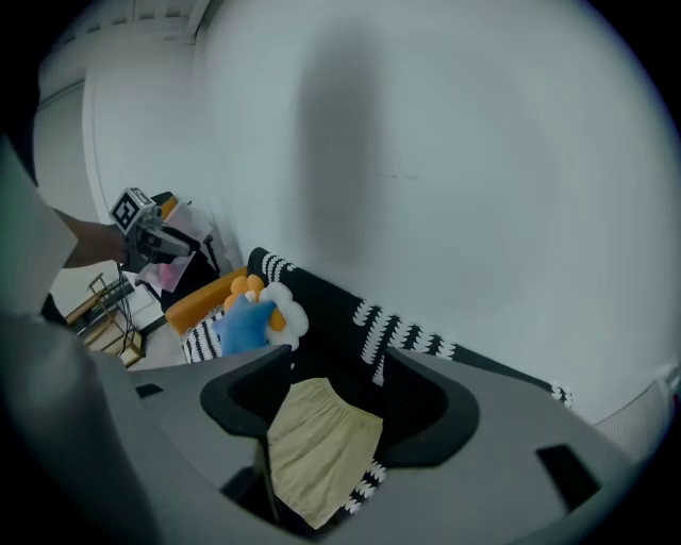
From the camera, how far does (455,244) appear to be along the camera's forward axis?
0.288 m

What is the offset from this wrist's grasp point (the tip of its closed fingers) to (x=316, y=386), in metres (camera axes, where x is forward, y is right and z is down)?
(0.427, -0.084, 0.399)

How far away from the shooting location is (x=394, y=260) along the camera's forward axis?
40.3cm

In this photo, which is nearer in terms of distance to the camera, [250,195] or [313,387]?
[313,387]

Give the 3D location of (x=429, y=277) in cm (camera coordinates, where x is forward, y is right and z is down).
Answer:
(35.8, 21.6, 1.9)

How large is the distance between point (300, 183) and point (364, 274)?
36.8cm

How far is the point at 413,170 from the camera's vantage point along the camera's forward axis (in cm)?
27.8

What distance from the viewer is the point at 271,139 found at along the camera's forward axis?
479mm

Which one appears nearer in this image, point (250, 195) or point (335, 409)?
point (335, 409)

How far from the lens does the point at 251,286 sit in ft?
2.835

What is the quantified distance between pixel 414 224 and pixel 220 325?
852mm

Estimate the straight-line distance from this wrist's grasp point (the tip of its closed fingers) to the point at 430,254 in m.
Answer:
0.323

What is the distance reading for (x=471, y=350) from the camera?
0.344 meters

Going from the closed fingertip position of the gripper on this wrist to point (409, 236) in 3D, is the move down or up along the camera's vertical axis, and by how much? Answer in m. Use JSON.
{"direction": "up", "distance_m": 0.129}

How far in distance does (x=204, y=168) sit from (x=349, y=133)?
5.281 ft

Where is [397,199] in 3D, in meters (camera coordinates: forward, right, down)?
(0.329, 0.127, -0.156)

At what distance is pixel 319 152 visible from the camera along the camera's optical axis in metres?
0.392

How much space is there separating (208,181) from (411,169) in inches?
69.77

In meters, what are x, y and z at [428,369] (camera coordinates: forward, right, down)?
(0.061, 0.041, 0.046)

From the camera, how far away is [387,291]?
461 mm

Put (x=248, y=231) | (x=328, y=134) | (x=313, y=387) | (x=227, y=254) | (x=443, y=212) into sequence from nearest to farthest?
(x=443, y=212)
(x=328, y=134)
(x=313, y=387)
(x=248, y=231)
(x=227, y=254)

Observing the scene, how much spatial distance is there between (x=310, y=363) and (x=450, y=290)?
0.589 m

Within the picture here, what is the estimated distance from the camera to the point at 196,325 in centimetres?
72.9

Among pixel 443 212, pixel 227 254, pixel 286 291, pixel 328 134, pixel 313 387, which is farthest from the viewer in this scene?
pixel 227 254

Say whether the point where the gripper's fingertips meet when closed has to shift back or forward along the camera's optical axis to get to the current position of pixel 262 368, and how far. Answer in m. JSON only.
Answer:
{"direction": "back", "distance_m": 0.043}

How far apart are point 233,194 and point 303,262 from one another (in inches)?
30.93

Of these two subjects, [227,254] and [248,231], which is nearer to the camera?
[248,231]
